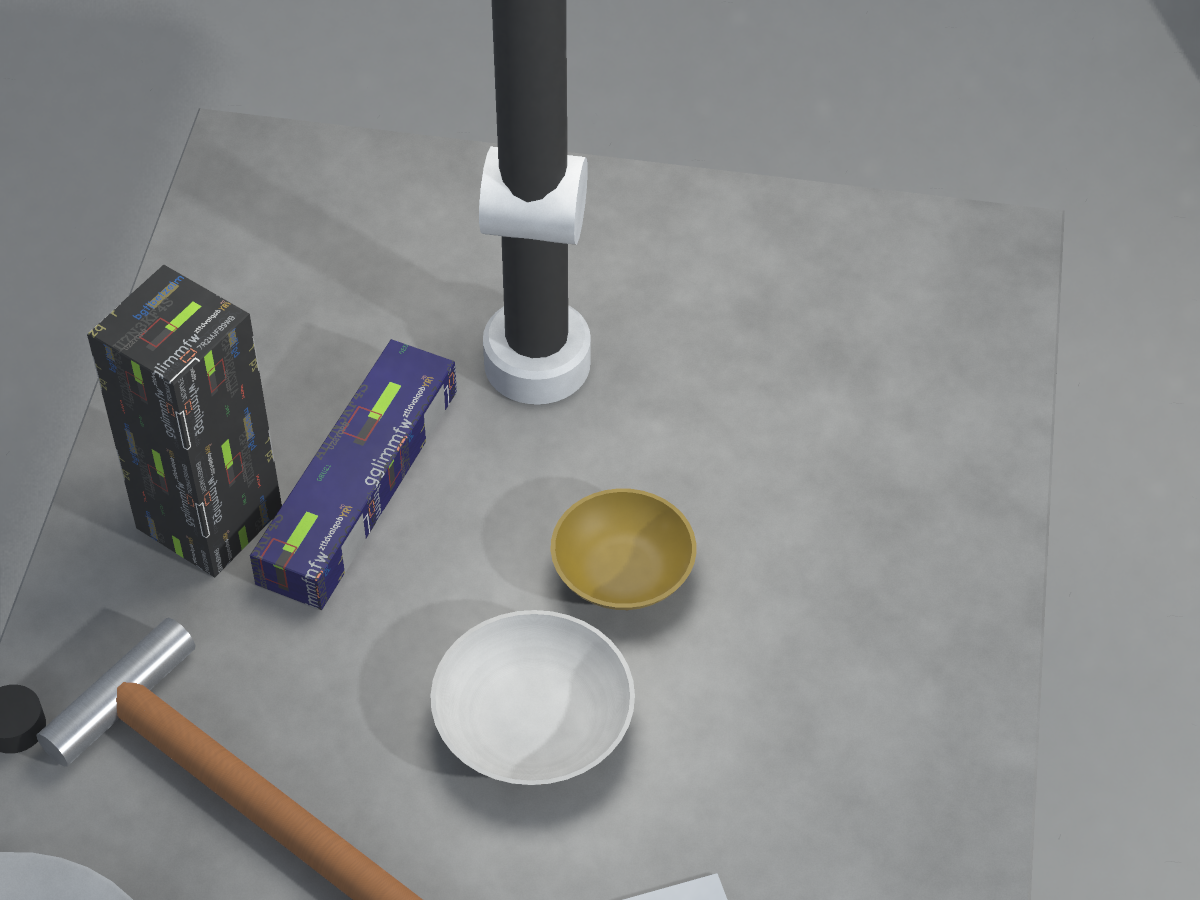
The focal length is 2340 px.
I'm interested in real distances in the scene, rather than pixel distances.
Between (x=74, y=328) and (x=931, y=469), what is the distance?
133.3 cm

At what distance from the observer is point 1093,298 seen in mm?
2670

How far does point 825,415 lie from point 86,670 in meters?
0.525

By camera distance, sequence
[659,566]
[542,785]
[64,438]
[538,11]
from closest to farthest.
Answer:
[538,11]
[542,785]
[659,566]
[64,438]

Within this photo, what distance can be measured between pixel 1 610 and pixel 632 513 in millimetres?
1070

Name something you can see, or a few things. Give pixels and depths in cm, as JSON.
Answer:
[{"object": "bowl", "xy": [623, 548], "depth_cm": 154.0}, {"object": "hammer", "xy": [208, 761], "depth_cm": 141.5}]

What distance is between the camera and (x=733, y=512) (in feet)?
5.129

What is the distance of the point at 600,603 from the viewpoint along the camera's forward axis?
1.485 metres

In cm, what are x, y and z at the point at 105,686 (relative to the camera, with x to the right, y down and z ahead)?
(-30.6, 14.6, 144.5)

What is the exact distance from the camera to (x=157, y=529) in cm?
153.0

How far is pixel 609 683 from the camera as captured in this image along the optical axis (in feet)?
4.804

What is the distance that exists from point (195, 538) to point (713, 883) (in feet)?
1.312

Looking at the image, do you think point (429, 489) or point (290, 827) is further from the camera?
point (429, 489)

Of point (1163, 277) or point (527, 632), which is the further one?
point (1163, 277)

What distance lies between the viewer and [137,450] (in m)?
1.464

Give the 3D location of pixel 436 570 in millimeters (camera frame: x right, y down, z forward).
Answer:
(-107, 79, 1533)

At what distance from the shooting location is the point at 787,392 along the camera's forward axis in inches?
64.06

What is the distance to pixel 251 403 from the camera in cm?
145.8
